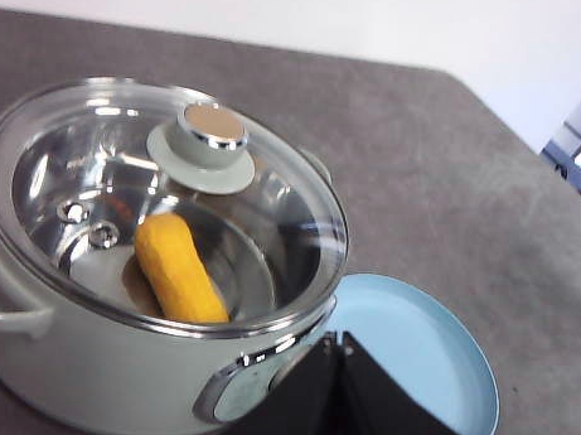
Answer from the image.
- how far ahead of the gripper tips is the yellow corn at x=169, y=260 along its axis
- 25 centimetres
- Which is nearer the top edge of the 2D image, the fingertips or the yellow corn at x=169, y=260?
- the yellow corn at x=169, y=260
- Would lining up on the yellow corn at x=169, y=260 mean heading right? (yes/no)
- no
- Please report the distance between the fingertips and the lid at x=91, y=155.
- 35 centimetres
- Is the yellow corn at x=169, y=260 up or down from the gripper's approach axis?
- down
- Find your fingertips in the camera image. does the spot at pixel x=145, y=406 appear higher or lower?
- lower
